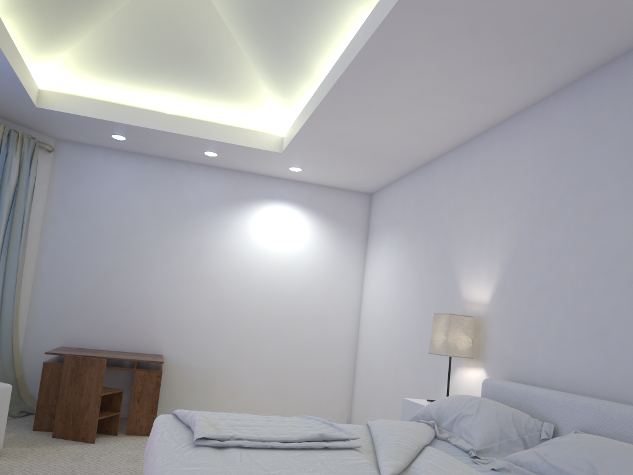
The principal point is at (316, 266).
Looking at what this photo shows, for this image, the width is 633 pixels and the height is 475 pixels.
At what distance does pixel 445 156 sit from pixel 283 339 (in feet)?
7.95

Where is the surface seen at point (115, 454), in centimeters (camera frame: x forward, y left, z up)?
(378, 139, -129)

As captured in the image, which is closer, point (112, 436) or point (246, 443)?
point (246, 443)

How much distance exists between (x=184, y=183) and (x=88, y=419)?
7.94 feet

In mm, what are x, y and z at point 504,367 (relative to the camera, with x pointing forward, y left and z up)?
(3316, -1136, -606)

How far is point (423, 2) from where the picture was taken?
8.08ft

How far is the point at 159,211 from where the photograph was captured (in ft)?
17.5

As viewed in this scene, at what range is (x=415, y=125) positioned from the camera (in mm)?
3905

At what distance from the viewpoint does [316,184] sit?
5.78 metres

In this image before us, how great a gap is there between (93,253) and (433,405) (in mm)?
3558

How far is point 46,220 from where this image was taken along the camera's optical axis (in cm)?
505

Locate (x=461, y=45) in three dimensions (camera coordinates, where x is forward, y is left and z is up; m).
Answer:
(2.79, -0.74, 1.13)

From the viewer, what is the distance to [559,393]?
2.63 m

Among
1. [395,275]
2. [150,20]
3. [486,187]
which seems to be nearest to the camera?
[486,187]

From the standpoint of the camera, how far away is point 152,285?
5254 mm

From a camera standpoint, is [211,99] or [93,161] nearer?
[211,99]

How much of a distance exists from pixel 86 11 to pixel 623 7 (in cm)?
334

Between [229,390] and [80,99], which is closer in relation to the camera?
[80,99]

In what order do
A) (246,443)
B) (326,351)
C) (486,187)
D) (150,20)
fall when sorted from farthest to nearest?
(326,351), (150,20), (486,187), (246,443)

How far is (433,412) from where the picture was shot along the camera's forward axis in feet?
9.84

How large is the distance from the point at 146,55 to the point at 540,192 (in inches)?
122

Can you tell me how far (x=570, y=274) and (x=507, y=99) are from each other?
1.17 m

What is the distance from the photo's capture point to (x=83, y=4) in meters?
3.74
